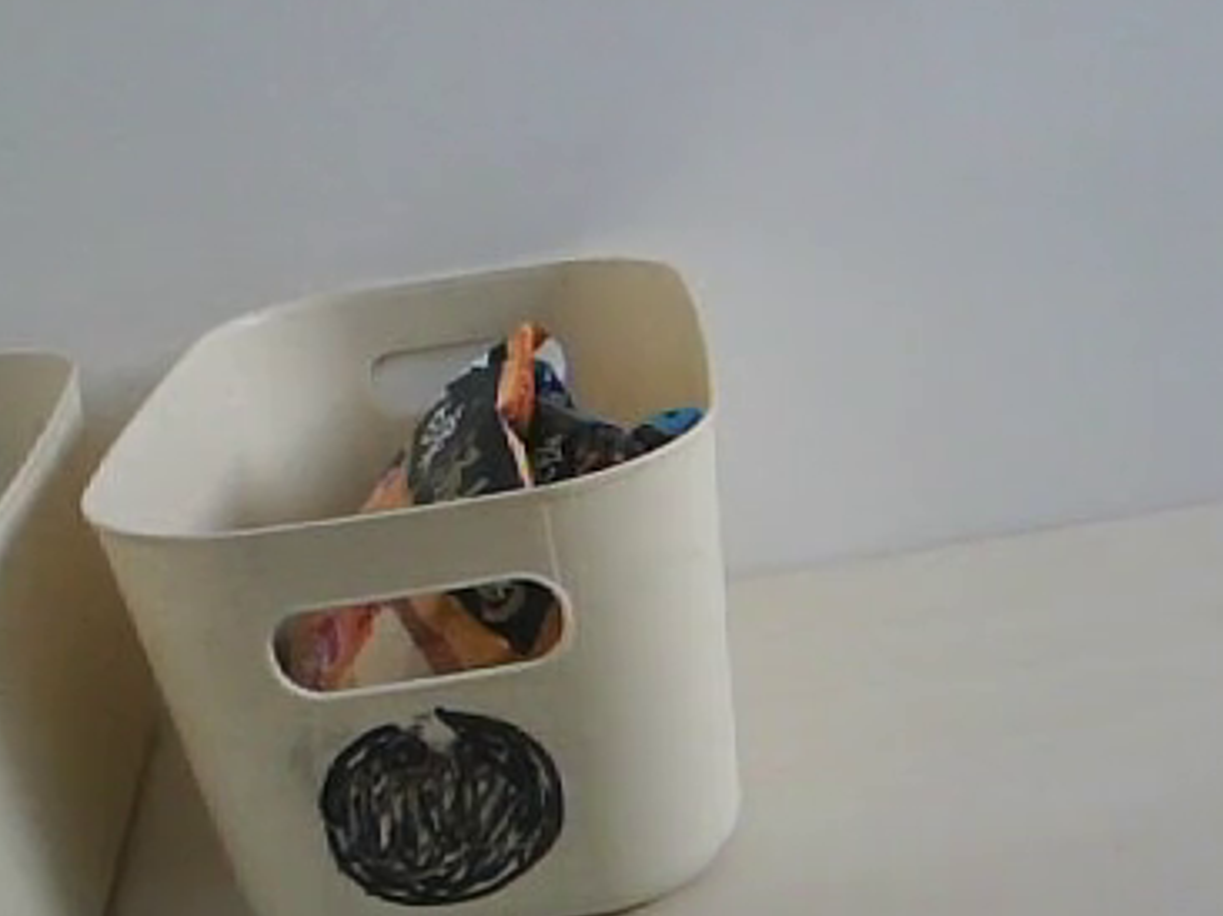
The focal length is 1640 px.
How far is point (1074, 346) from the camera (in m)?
0.656
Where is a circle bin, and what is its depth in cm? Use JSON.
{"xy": [596, 743], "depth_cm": 45.8}
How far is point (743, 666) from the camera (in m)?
0.621
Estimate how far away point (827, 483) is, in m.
0.679
